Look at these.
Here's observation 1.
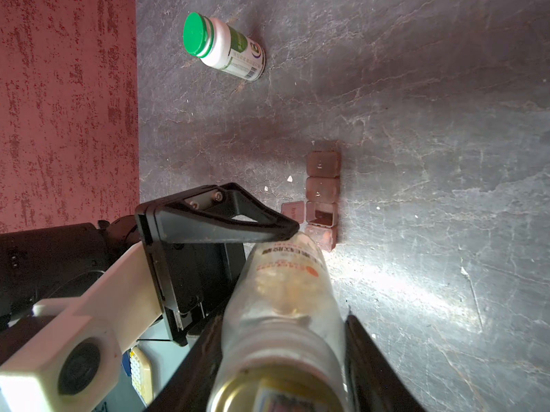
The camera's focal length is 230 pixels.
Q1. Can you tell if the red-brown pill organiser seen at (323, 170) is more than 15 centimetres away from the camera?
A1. yes

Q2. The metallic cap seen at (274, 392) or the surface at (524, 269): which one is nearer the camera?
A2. the metallic cap seen at (274, 392)

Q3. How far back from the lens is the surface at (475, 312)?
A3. approximately 22.0 centimetres

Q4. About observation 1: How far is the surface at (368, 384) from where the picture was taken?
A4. approximately 7.0 centimetres

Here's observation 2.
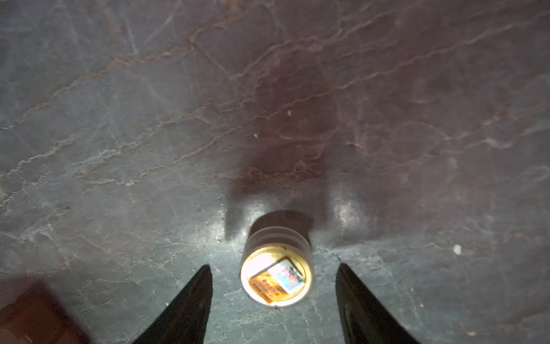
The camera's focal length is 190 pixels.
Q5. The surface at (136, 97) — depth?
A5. approximately 8.9 centimetres

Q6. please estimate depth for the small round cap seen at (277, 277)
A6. approximately 9.8 centimetres

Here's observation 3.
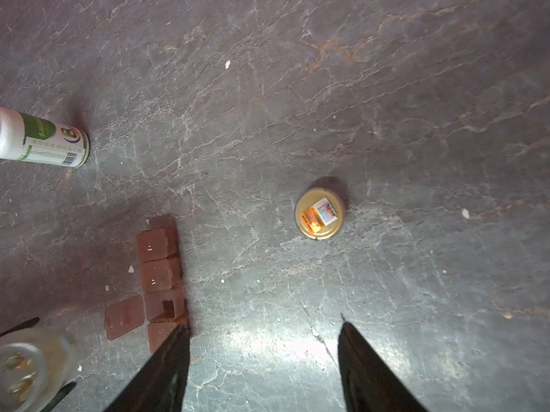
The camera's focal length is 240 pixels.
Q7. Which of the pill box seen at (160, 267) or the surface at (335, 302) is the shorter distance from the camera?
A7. the surface at (335, 302)

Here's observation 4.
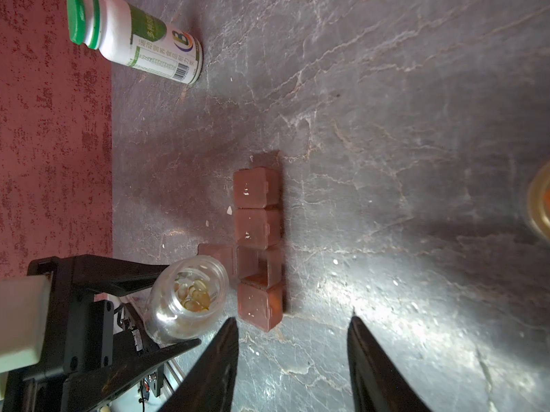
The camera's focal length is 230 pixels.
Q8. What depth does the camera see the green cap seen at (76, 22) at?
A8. approximately 19.5 centimetres

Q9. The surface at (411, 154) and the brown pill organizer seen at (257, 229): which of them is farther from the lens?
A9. the brown pill organizer seen at (257, 229)

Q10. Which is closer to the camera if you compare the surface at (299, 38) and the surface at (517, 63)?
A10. the surface at (517, 63)

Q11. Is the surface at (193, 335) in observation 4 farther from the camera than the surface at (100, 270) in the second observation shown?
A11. yes

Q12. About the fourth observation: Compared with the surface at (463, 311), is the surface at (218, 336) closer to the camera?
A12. yes

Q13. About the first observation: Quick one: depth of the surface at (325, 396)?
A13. approximately 6.3 centimetres

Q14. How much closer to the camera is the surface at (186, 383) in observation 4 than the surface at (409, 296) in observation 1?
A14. 18.9 centimetres

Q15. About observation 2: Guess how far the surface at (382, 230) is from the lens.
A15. approximately 10.3 centimetres

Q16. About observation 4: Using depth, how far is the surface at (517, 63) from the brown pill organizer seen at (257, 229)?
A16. approximately 15.8 centimetres

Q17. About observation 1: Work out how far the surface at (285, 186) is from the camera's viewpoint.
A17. approximately 34.4 centimetres

